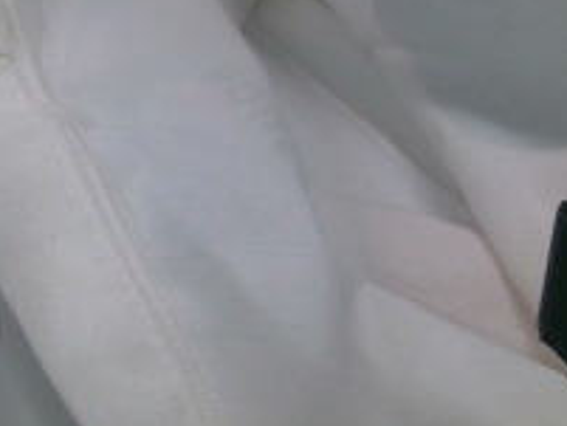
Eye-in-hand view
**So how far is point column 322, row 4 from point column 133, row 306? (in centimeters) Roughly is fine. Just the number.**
16

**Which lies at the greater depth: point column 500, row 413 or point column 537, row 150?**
point column 537, row 150

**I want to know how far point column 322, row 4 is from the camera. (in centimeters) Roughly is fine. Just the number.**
25

